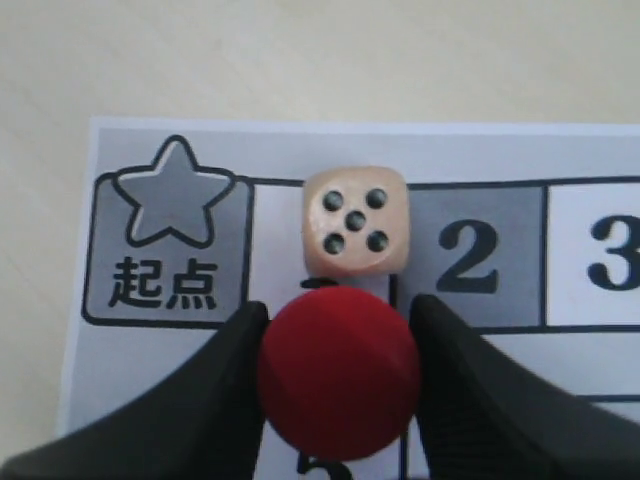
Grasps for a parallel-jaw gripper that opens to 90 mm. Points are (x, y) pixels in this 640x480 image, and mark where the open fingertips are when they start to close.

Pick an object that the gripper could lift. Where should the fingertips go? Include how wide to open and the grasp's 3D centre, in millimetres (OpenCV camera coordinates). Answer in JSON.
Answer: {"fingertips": [[271, 228], [439, 227]], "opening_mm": 52, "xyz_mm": [11, 2, 152]}

